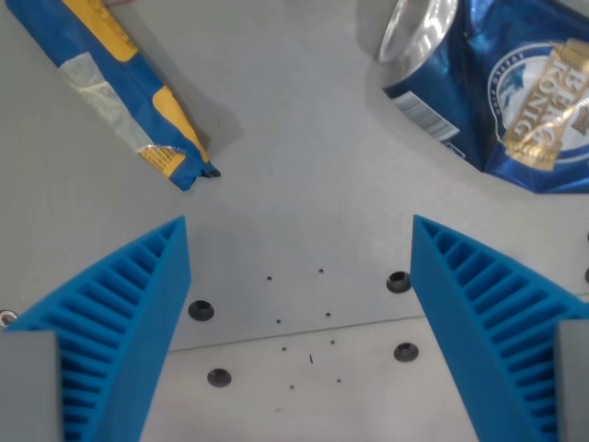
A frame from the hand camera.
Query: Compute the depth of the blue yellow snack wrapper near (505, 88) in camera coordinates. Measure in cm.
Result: 30.0 centimetres
